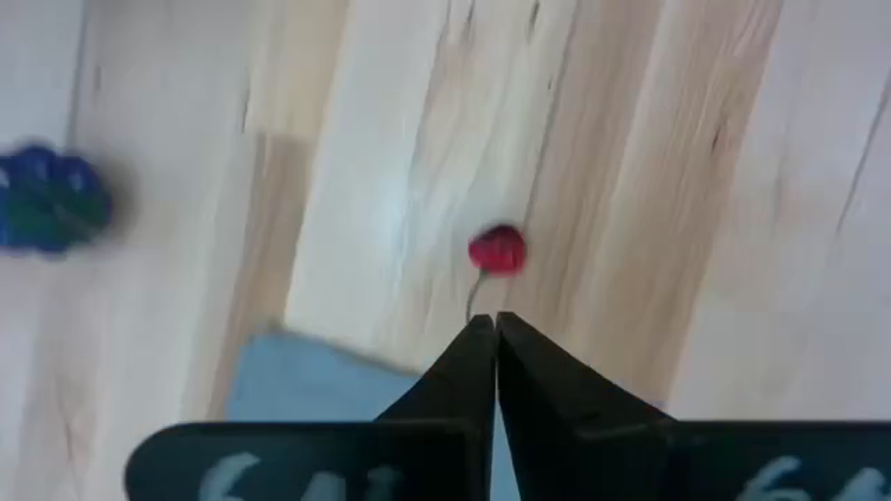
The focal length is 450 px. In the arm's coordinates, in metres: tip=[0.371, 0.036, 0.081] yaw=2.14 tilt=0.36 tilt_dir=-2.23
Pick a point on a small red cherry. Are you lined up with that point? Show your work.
Small red cherry: at (496, 251)
Going straight down, the gripper lands at: (499, 296)
Gap right in the image ≈ -0.001 m
Gap up in the image ≈ 0.020 m
Image right, in the arm's axes = (cos(yaw), sin(yaw)) = (cos(2.14), sin(2.14)) = (-0.539, 0.842)
Image up, in the arm's axes = (-sin(yaw), cos(yaw)) = (-0.842, -0.539)
Move = gap right × image right + gap up × image up = -0.001 × (-0.539, 0.842) + 0.020 × (-0.842, -0.539) = (-0.016, -0.012) m
Goal = tip + move = (0.371, 0.036) + (-0.016, -0.012) = (0.355, 0.024) m
Distance to move = √((-0.016)² + (-0.012)²) = 0.02000 m
Lined up (within 0.02 m)? 0.02000 ≥ 0.02, so no
